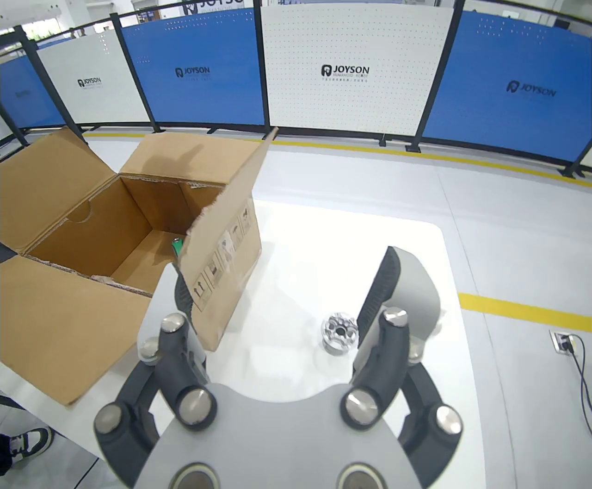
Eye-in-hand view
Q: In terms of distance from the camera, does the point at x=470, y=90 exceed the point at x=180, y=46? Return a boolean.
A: False
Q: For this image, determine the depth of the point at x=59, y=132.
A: 1.3 ft.
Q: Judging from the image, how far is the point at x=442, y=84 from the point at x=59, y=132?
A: 8.0 ft.
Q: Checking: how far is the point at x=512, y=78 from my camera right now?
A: 5.2 ft.
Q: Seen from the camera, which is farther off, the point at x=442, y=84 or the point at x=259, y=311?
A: The point at x=442, y=84.
